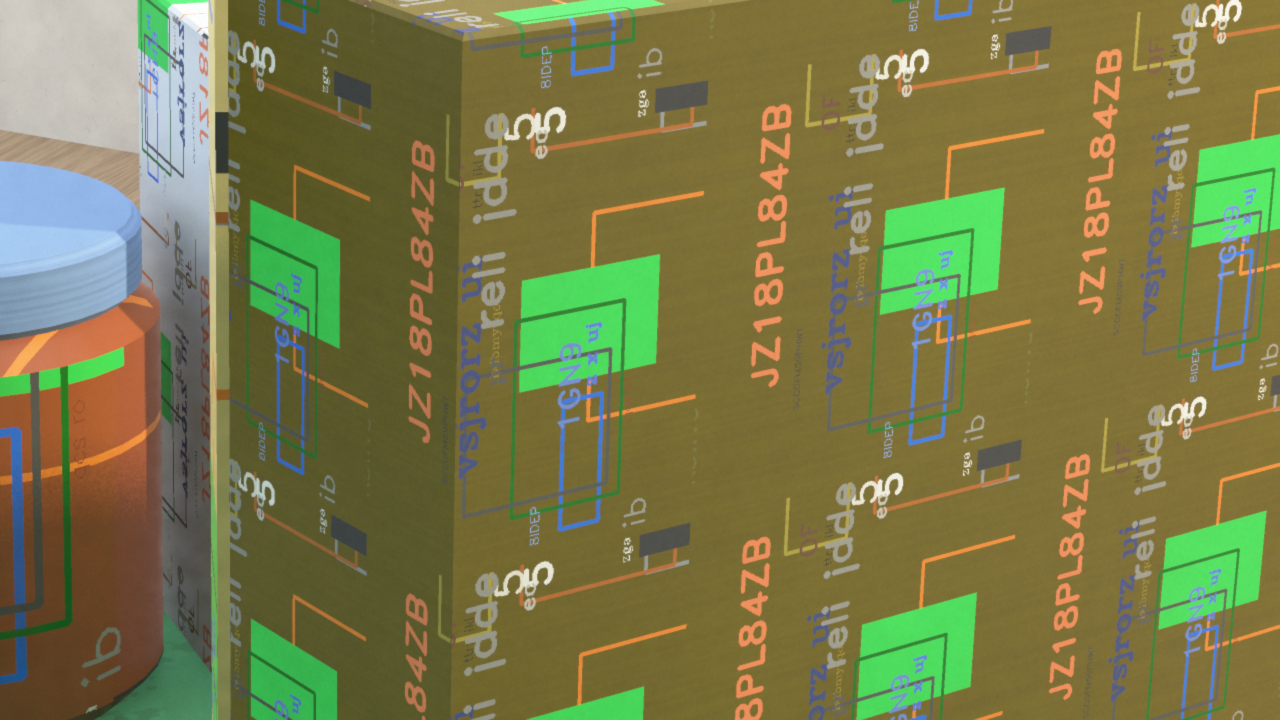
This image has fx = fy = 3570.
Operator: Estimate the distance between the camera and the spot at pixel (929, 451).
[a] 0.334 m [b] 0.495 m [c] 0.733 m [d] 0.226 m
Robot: [b]
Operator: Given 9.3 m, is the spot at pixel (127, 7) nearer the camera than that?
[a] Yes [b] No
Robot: [a]
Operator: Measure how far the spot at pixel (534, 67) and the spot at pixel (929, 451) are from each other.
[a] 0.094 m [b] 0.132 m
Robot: [a]
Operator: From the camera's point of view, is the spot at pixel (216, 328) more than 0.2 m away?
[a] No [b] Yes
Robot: [b]
